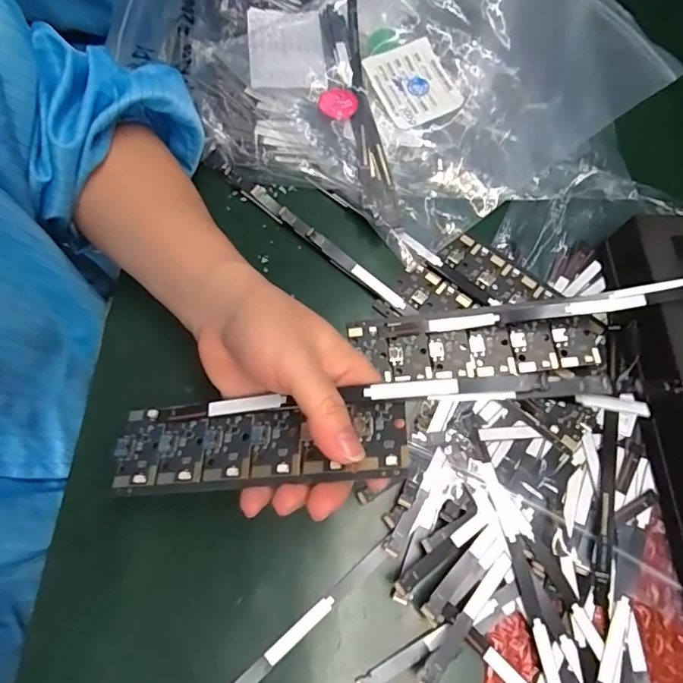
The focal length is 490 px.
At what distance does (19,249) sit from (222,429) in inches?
4.86

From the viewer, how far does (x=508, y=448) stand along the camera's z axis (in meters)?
0.256

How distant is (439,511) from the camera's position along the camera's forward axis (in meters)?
0.243

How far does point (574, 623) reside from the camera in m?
0.227

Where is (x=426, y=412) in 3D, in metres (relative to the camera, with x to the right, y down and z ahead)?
(0.045, 0.038, 0.261)

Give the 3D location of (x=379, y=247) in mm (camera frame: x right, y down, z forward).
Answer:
(23, -59, 307)

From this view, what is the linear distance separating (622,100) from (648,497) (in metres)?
0.261

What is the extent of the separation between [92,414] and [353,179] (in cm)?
19.8

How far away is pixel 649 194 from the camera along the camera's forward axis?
315mm

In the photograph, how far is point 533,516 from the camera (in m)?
0.239

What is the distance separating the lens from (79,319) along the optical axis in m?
0.273

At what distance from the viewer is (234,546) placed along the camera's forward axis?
241 millimetres

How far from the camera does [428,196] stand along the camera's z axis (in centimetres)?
30.3

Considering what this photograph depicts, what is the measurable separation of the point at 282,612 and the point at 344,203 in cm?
22.9

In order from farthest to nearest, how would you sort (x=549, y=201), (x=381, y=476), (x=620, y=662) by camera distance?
(x=549, y=201)
(x=620, y=662)
(x=381, y=476)

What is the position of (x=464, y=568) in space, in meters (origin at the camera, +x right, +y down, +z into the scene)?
(0.057, 0.106, 0.229)

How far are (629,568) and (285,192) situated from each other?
279mm

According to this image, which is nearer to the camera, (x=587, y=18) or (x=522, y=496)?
(x=522, y=496)

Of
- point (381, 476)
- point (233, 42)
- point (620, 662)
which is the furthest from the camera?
point (233, 42)

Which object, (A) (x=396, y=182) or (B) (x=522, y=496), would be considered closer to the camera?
(B) (x=522, y=496)

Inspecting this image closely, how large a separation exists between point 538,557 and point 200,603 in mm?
161

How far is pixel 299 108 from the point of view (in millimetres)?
317

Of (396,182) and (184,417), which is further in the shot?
(396,182)
